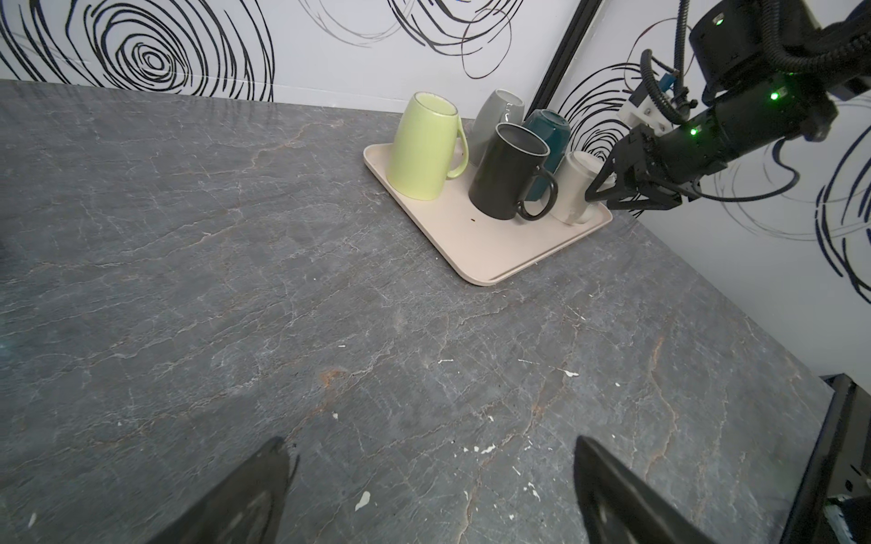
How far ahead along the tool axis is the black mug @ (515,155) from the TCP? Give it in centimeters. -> 34.4 cm
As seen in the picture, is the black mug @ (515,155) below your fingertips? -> no
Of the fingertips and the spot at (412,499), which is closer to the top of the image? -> the fingertips
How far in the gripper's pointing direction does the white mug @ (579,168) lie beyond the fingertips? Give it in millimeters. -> 396 mm
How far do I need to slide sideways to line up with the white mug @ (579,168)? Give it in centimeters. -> 21.2 cm right
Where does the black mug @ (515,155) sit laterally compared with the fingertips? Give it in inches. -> 4.1 in right
